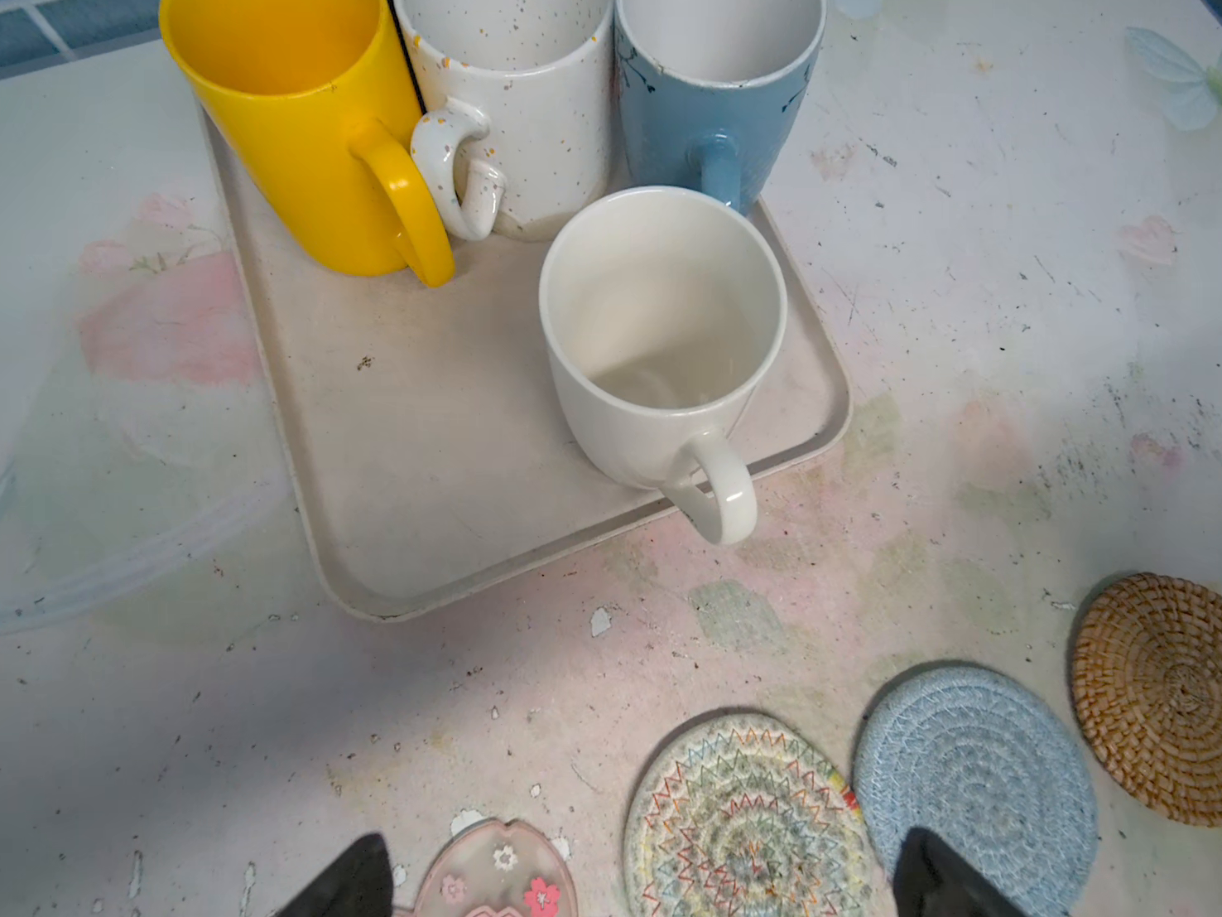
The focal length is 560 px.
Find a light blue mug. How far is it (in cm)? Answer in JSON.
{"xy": [714, 50], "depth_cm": 24.2}
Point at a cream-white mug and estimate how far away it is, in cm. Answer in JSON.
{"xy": [476, 41], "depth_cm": 26.0}
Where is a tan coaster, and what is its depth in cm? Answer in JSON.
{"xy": [1177, 679], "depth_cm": 26.9}
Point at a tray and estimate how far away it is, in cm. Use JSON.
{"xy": [443, 475], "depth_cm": 27.2}
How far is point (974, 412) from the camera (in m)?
0.300
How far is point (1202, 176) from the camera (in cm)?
34.8
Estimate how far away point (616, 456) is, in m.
0.216
